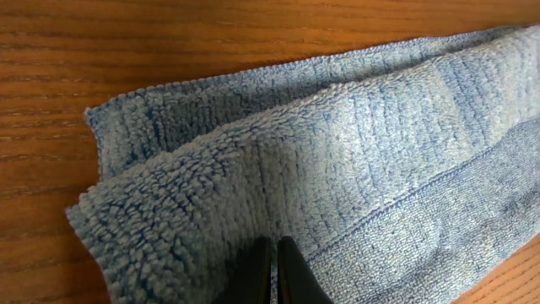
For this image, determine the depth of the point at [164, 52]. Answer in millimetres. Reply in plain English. Around 112 mm.
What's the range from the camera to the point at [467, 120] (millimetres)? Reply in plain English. Depth: 145 mm.
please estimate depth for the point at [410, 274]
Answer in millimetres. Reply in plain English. The depth is 119 mm.
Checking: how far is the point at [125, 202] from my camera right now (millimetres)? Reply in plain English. 81 mm from the camera.
